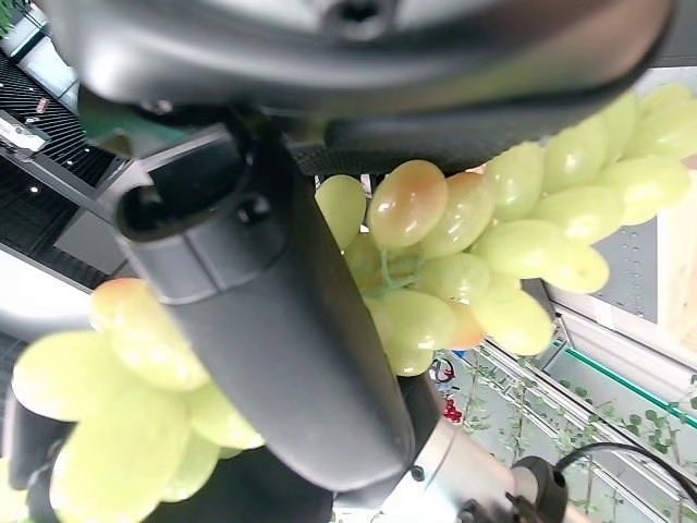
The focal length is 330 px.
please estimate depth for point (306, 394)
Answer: Its depth is about 66 millimetres.
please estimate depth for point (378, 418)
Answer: Its depth is about 71 millimetres.
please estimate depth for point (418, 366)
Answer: Its depth is about 107 millimetres.
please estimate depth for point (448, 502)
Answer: Its depth is about 138 millimetres.
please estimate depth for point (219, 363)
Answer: Its depth is about 64 millimetres.
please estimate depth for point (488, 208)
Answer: Its depth is about 103 millimetres.
